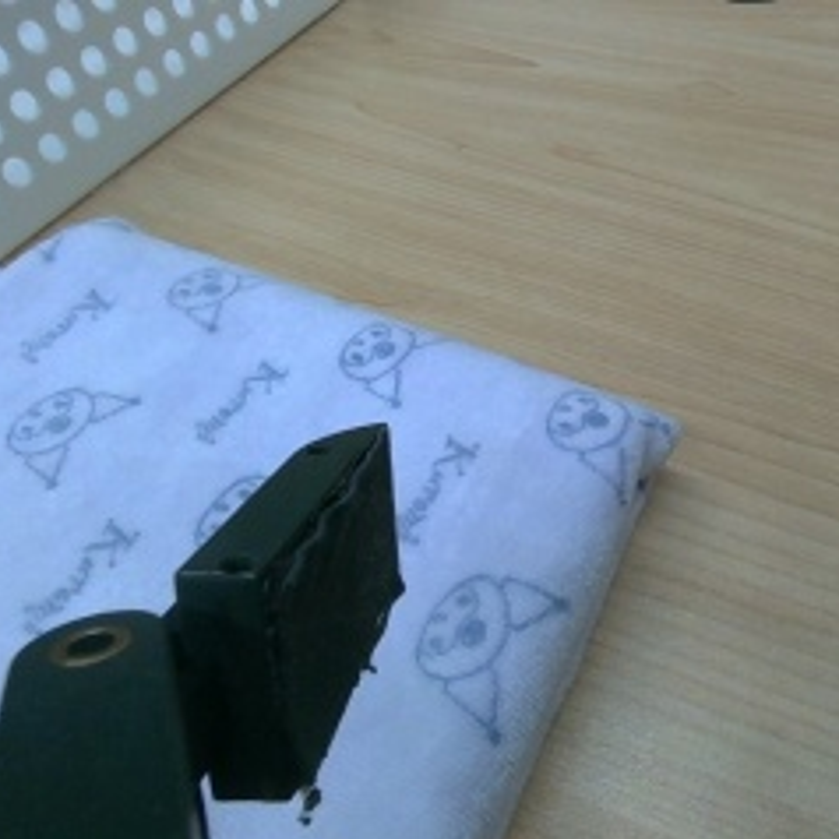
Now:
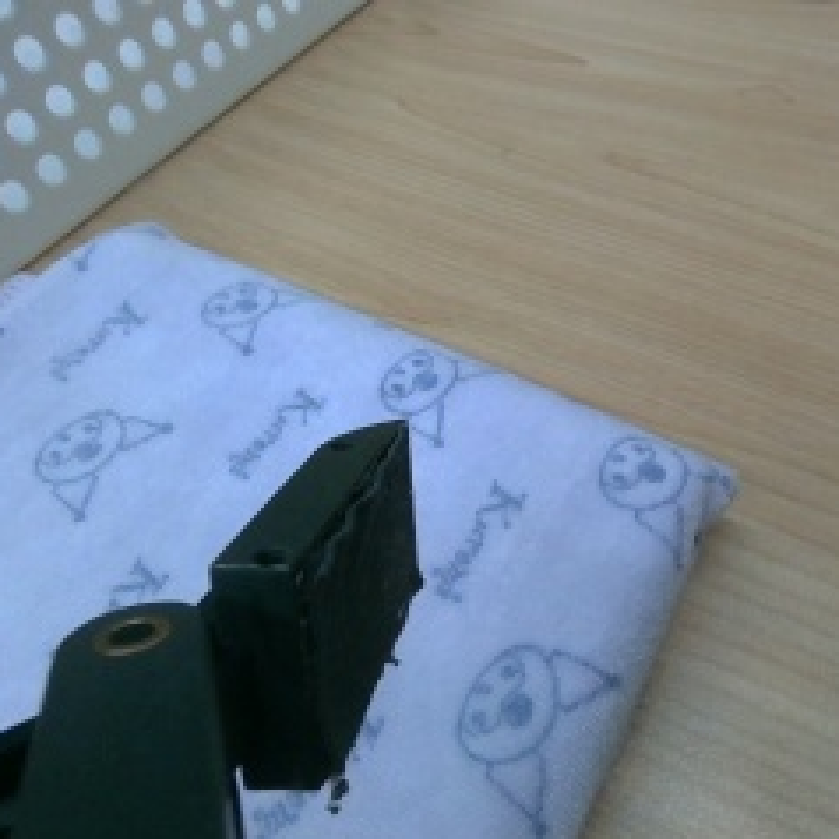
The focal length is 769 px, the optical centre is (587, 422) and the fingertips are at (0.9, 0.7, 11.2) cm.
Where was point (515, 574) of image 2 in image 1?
[469, 515]
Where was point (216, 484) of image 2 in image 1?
[184, 450]
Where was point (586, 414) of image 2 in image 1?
[535, 373]
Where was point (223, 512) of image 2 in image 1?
[191, 475]
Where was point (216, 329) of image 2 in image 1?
[182, 311]
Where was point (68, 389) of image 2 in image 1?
[38, 370]
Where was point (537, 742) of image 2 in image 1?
[490, 658]
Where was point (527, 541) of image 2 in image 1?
[479, 485]
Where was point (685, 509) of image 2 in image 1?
[627, 450]
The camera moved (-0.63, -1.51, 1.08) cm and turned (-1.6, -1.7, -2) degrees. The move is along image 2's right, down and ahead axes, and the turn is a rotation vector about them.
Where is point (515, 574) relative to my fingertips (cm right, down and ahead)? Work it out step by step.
Same point in image 1: (469, 515)
Lens distortion: small
With the camera's turn undone = (469, 515) rotated by (1.6, 1.7, 2) degrees = (490, 489)
Shift in y = 489 − 574 = -85 px
Pixels from centre = 489 − 422 = 67 px
Depth = (focal length × move down − pixels from centre × move ahead) ÷ shift = (769 × (-1.51) − 67 × 1.08) ÷ (-85) = (-1161.19 − 72.36) ÷ (-85) = -1233.55 ÷ (-85) = 14.5 cm
Right of the camera = (x − centre x) × depth ÷ focal length = (515 − 587) × 14.5 ÷ 769 = -1.4 cm
Down from the camera = (y − centre y) × depth ÷ focal length = (574 − 422) × 14.5 ÷ 769 = 2.9 cm
Offset = (right, down, depth) − fingertips = (-1.4, 2.9, 14.5) − (0.9, 0.7, 11.2) = (-2.3, 2.2, 3.3) cm
Is that point where the fingertips would close? no
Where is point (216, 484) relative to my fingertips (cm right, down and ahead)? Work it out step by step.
Same point in image 1: (184, 450)
Lens distortion: small
With the camera's turn undone = (184, 450) rotated by (1.6, 1.7, 2) degrees = (212, 415)
Shift in y = 415 − 484 = -69 px
Pixels from centre = 415 − 422 = -7 px
Depth = (focal length × move down − pixels from centre × move ahead) ÷ shift = (769 × (-1.51) − (-7) × 1.08) ÷ (-69) = (-1161.19 − (-7.56)) ÷ (-69) = -1153.63 ÷ (-69) = 16.7 cm
Right of the camera = (x − centre x) × depth ÷ focal length = (216 − 587) × 16.7 ÷ 769 = -8.1 cm
Down from the camera = (y − centre y) × depth ÷ focal length = (484 − 422) × 16.7 ÷ 769 = 1.3 cm
Offset = (right, down, depth) − fingertips = (-8.1, 1.3, 16.7) − (0.9, 0.7, 11.2) = (-9.0, 0.6, 5.5) cm
Is that point where the fingertips would close? no
